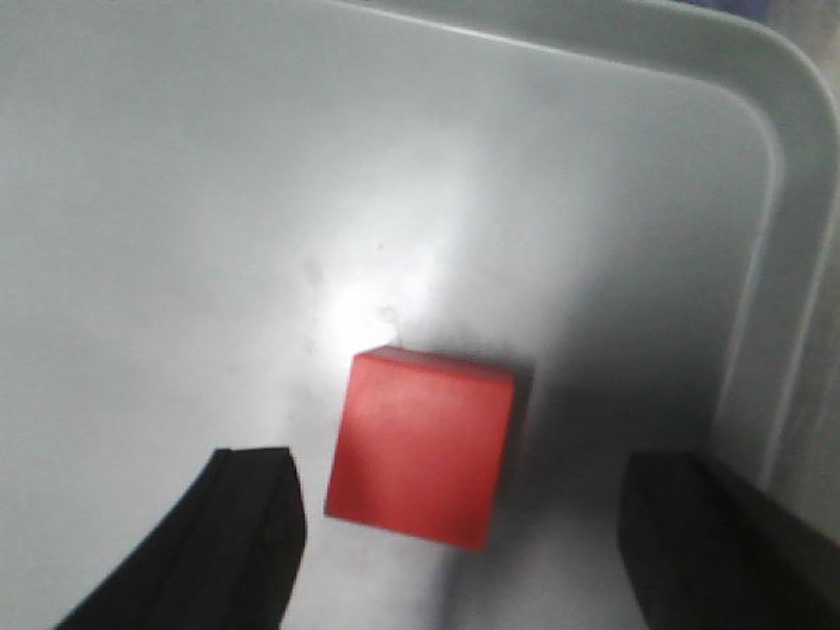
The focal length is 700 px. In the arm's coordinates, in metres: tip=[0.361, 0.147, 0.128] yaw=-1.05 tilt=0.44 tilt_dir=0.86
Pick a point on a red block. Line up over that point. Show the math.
Red block: pixel (426, 418)
Spot straight below the gripper: (469, 465)
Offset right in the image: about -0.009 m
Offset up in the image: about 0.009 m
Image right, in the arm's axes = (cos(yaw), sin(yaw)) = (cos(-1.05), sin(-1.05)) = (0.498, -0.867)
Image up, in the arm's axes = (-sin(yaw), cos(yaw)) = (0.867, 0.498)
Move = offset right * image right + offset up * image up = -0.009 * (0.498, -0.867) + 0.009 * (0.867, 0.498) = (0.003, 0.012) m
Goal = tip + move = (0.361, 0.147) + (0.003, 0.012) = (0.364, 0.159) m
Length of the move = sqrt(0.003^2 + 0.012^2) = 0.012 m
Lined up to begin with (within 0.02 m)? 0.012 < 0.02, so yes
